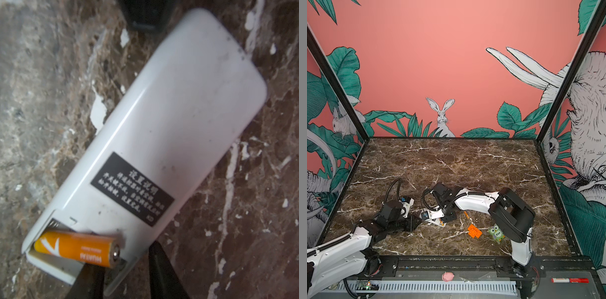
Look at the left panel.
Operator: Compute the distance along the gripper's forward axis from the finger tips to the remote control located at column 173, row 116. Use cm.
Robot: approximately 0.9 cm
Operator: What is the two-direction offset between the gripper axis and the remote control located at column 173, row 116 (cm)?
Robot: right 2.2 cm, up 6.9 cm
